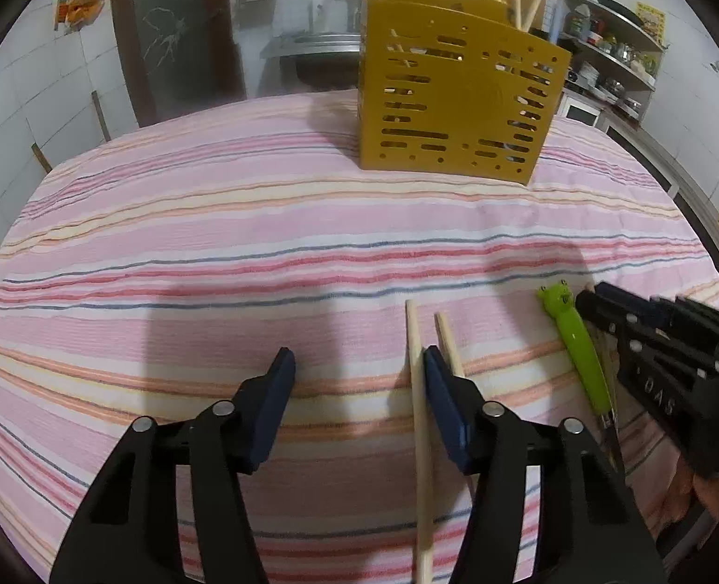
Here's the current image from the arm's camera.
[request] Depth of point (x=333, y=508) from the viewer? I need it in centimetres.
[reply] around 8.6 cm
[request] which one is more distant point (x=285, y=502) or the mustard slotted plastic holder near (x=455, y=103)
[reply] the mustard slotted plastic holder near (x=455, y=103)
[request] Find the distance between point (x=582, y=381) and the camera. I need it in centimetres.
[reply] around 11.1 cm
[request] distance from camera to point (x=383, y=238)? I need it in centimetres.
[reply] around 15.9 cm
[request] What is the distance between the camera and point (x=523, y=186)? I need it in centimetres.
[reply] around 20.4 cm
